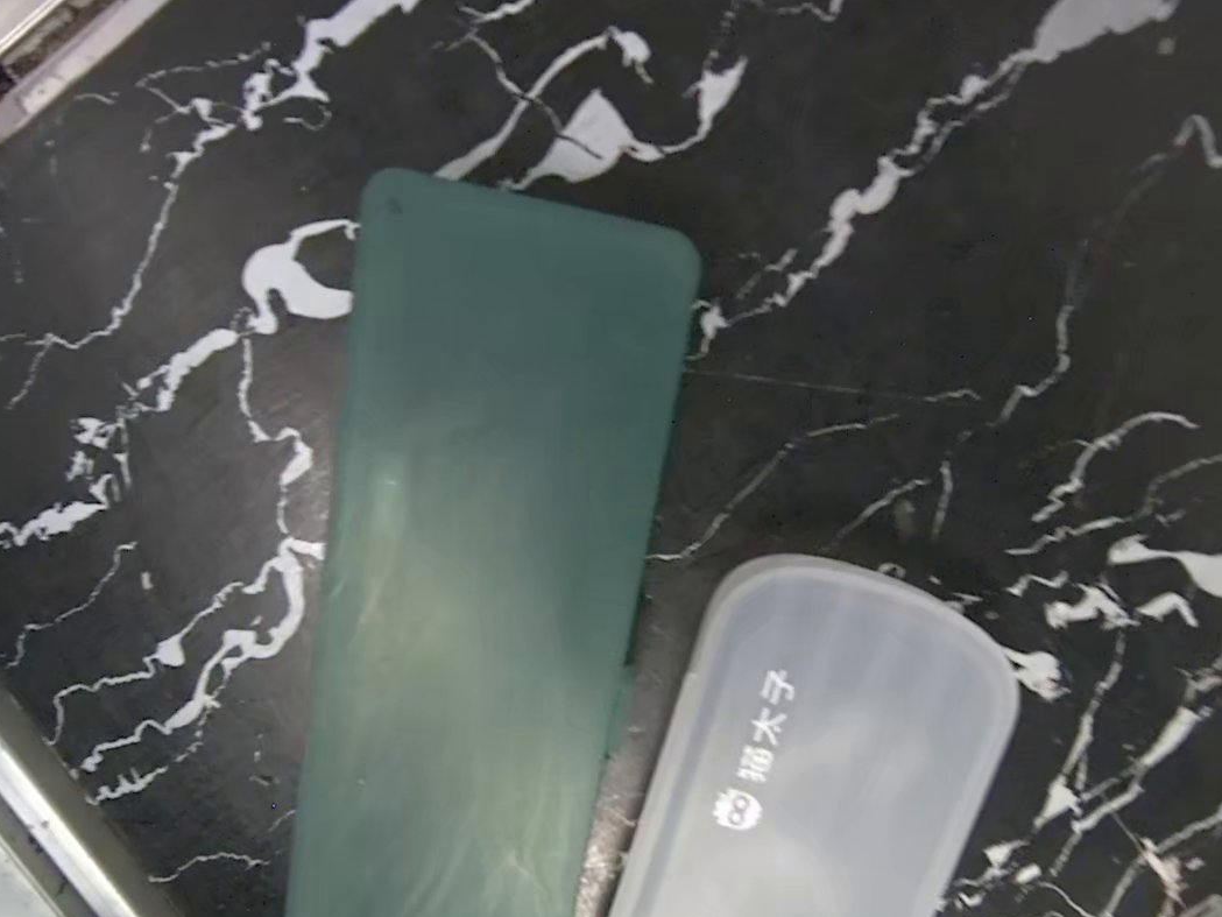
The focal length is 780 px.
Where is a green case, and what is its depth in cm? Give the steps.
Pixel: (492, 616)
Edges: (318, 613), (627, 662)
Span in pixels = sqrt((627 - 318)^2 + (662 - 613)^2) = 313 px
Actual span ≈ 6.8 cm
Distance = focal length * actual span / span in pixels = 780 * 6.8 / 313 = 16.9 cm
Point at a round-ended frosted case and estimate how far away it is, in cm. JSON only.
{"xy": [765, 896], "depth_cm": 18.9}
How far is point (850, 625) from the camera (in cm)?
17.5
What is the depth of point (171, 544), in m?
0.194
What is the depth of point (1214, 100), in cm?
16.7
